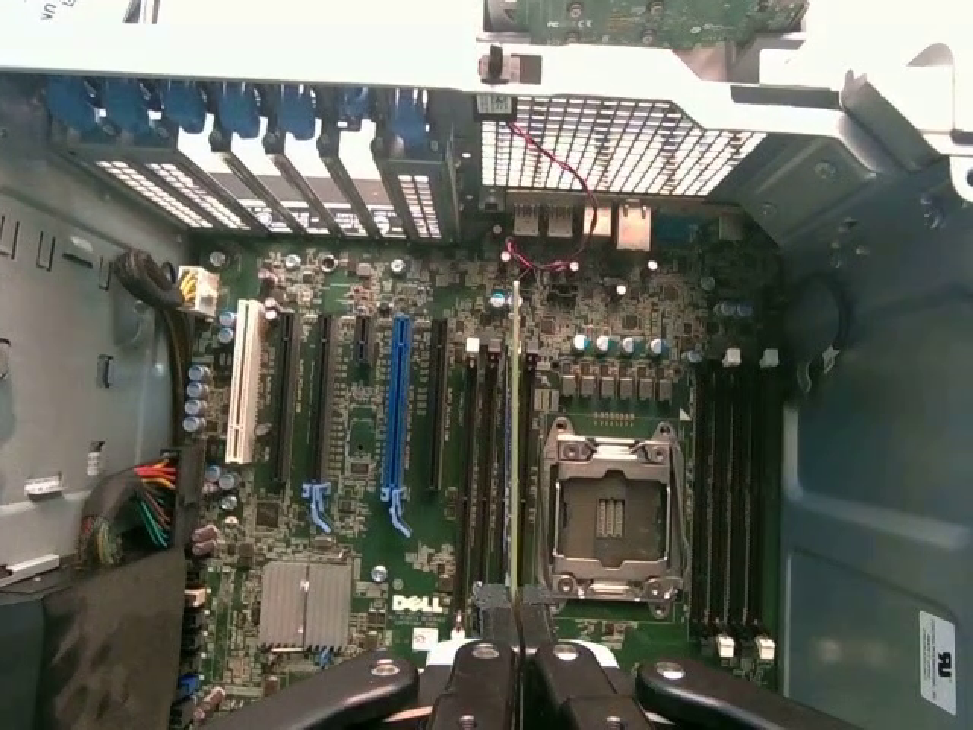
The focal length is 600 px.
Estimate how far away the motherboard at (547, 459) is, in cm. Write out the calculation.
Actual size ≈ 30.3 cm
Edge pixels: (207, 475), (772, 449)
Size in pixels = sqrt((772 - 207)^2 + (475 - 449)^2) = 566 px
Depth = focal length * actual size / size in pixels = 600 * 30.3 / 566 = 32.1 cm
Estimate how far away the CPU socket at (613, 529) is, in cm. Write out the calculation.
Actual size ≈ 8.4 cm
Edge pixels: (609, 600), (619, 439)
Size in pixels = sqrt((619 - 609)^2 + (600 - 439)^2) = 161 px
Depth = focal length * actual size / size in pixels = 600 * 8.4 / 161 = 31.3 cm
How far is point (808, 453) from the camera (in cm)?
30.7
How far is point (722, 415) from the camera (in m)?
0.324
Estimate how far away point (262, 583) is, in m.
0.316
